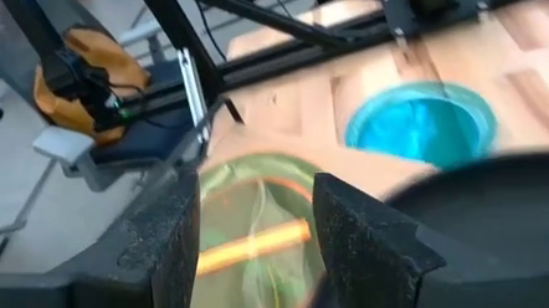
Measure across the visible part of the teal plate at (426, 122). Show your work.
Physical size ≈ 14.9 cm
Edge pixels: (363, 106), (493, 137)
Apparent size = sqrt((493 - 363)^2 + (137 - 106)^2) = 134 px
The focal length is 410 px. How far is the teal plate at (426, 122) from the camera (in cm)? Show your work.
Depth = focal length * physical size / apparent size = 410 * 14.9 / 134 = 45.6 cm
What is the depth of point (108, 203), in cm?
197.0
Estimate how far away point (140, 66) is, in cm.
150.1
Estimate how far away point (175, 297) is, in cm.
7.6
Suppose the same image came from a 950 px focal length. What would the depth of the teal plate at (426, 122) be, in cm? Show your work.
Depth = focal length * physical size / apparent size = 950 * 14.9 / 134 = 105.6 cm
